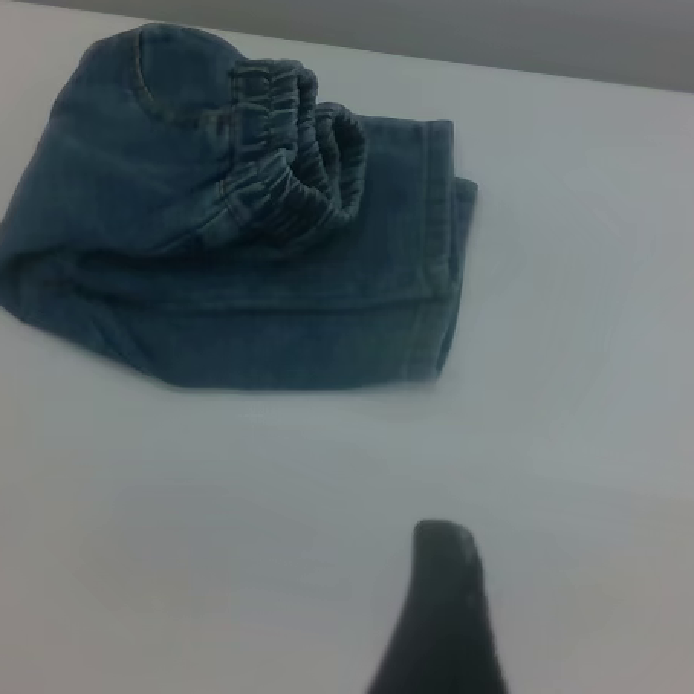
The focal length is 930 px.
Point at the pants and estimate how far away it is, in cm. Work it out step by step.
Position in the image: (233, 297)
Edge pixels: (38, 145), (458, 311)
Apparent size = √((458 − 38)² + (311 − 145)²) = 452 px
True size ≈ 29.6 cm
Depth = focal length × true size / apparent size = 930 × 29.6 / 452 = 60.9 cm
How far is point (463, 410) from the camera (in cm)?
55.1
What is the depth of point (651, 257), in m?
0.628
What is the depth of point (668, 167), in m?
0.684
